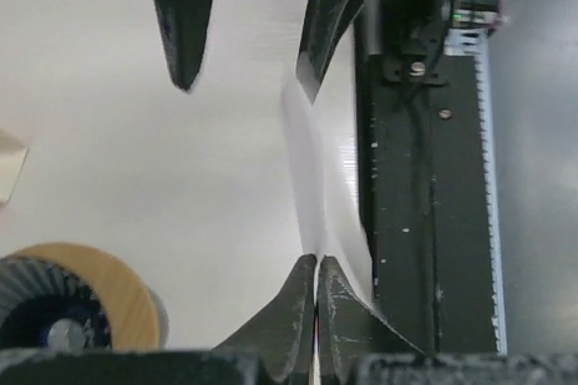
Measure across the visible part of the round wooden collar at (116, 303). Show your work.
True size ~ 9.2 cm
Edge pixels: (51, 243), (160, 344)
Apparent size = sqrt((160 - 51)**2 + (344 - 243)**2) = 149 px
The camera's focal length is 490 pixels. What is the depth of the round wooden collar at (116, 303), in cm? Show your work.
Distance from the camera = focal length * true size / apparent size = 490 * 9.2 / 149 = 30.3 cm
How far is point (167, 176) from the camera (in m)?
0.456
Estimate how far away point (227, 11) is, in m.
0.498
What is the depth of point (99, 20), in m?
0.476
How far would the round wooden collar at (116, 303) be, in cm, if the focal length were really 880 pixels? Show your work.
Distance from the camera = focal length * true size / apparent size = 880 * 9.2 / 149 = 54.3 cm
